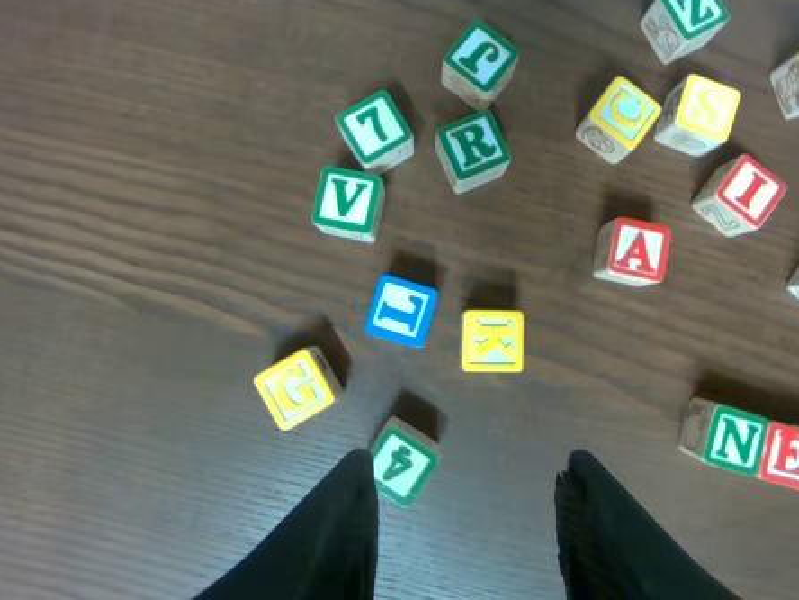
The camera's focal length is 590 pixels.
Out of the yellow-topped cube at (621, 119) and the yellow cube at (492, 327), the one positioned farther from the gripper's fingertips is the yellow-topped cube.
To reach the yellow cube at (492, 327), the red-lettered wooden cube at (740, 195) would have to move horizontally in the image, toward the left.
Vertical direction in the photo, the red-lettered wooden cube at (740, 195) to the yellow cube at (492, 327): down.
